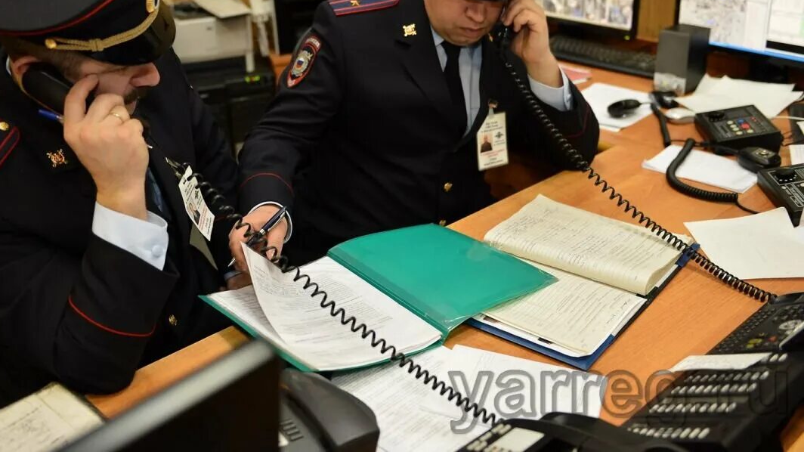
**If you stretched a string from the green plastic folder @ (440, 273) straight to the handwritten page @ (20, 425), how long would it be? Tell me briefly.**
It's about 64 cm.

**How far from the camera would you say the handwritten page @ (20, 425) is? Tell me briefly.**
Close to 138 cm.

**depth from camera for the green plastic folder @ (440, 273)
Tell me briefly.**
About 169 cm from the camera.

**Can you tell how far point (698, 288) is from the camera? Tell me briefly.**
Somewhere near 170 cm.

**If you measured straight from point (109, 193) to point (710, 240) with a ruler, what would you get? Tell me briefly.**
Approximately 95 cm.

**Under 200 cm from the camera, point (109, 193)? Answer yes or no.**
Yes.

